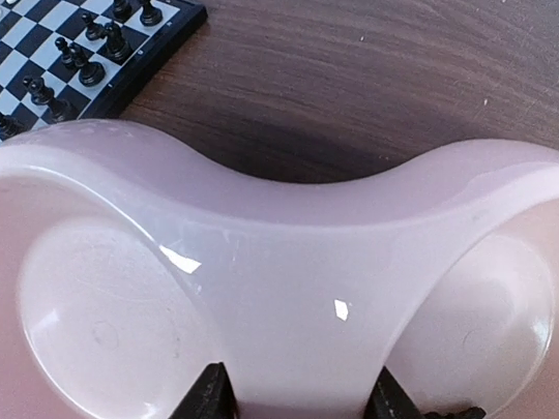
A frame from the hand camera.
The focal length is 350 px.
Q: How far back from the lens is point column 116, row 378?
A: Roughly 5 inches.
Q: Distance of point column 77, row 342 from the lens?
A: The depth is 5 inches.
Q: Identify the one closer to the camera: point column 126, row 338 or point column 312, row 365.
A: Point column 312, row 365, by the look of it.
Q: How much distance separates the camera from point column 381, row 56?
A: About 9 inches.
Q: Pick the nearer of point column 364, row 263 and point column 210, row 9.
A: I'd say point column 364, row 263.
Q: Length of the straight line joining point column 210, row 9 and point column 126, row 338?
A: approx 10 inches
